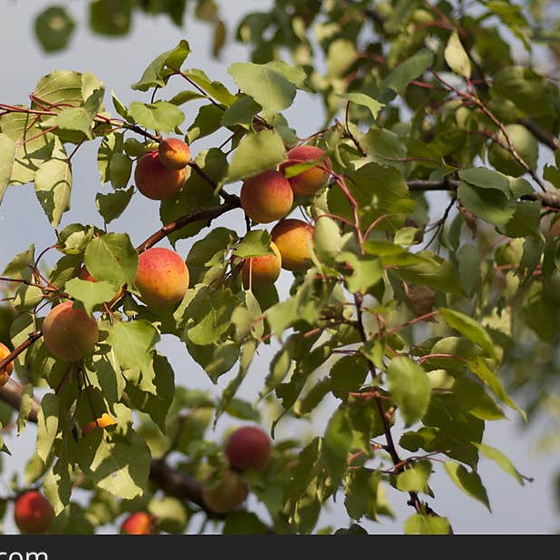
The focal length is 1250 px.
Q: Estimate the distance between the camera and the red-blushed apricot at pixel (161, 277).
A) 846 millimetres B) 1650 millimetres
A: A
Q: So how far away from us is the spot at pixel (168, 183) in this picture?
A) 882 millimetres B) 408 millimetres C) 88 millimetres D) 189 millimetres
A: A
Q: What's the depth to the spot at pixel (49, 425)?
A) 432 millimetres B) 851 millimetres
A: B
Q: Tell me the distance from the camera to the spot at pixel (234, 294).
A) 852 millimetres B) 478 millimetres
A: A
